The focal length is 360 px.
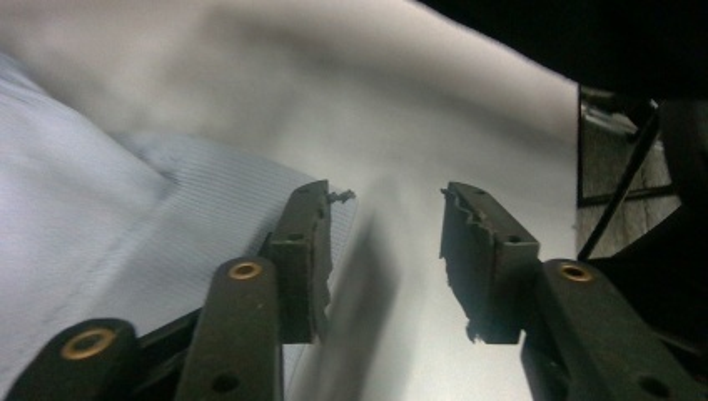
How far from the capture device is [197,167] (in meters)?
0.135

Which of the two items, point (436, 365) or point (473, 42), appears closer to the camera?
point (436, 365)

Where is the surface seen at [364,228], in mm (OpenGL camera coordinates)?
(4, -10, -137)

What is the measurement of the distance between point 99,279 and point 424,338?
0.358 ft

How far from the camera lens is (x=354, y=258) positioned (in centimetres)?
13.2

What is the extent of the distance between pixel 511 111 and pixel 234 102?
0.417 feet

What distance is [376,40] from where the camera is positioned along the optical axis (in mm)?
176

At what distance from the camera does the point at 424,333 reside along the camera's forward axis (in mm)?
125

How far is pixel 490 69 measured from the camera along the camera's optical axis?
0.598ft

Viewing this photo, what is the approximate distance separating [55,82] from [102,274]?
0.080m

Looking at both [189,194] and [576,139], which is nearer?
[189,194]

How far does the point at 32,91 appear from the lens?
0.134 m

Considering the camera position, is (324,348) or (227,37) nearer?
(324,348)

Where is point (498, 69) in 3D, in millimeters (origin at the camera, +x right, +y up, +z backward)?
(73, 67, -184)

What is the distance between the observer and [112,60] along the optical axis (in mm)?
146

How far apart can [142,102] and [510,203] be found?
0.505 feet

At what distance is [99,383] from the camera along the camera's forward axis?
4.9 cm
